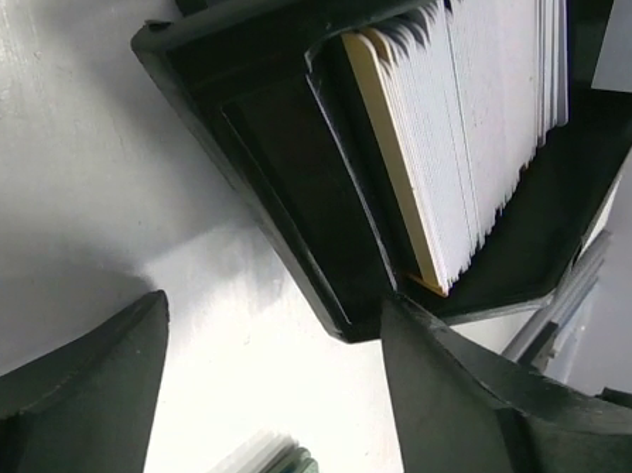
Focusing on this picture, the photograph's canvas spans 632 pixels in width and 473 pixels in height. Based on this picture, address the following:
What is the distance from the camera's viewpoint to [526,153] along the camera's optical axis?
0.569ft

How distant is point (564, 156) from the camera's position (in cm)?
18.8

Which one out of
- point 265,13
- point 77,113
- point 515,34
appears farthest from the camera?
point 515,34

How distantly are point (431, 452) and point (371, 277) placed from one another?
50mm

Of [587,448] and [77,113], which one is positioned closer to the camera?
[587,448]

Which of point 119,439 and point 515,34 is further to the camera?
point 515,34

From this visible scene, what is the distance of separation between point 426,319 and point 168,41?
0.08 m

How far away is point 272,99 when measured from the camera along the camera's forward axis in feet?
0.32

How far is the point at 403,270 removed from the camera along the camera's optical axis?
0.15m

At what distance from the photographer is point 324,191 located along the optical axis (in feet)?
0.39

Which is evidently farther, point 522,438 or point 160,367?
point 160,367

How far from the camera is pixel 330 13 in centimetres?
8.7

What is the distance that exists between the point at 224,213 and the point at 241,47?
7.3 centimetres

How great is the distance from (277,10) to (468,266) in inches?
4.11

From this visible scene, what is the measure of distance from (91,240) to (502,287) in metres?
0.11

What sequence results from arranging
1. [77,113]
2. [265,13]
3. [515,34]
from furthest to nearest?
[515,34]
[77,113]
[265,13]

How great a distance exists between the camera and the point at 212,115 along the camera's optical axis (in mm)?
100

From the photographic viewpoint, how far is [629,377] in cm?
83.0

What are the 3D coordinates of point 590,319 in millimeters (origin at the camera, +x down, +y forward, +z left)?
(121, 823, -393)

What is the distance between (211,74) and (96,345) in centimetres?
5.3

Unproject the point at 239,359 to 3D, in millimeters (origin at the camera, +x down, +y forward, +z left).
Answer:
(42, 187, 27)

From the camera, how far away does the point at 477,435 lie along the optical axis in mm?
81

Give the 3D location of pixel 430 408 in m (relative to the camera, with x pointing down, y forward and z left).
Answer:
(0.032, 0.104, -0.021)
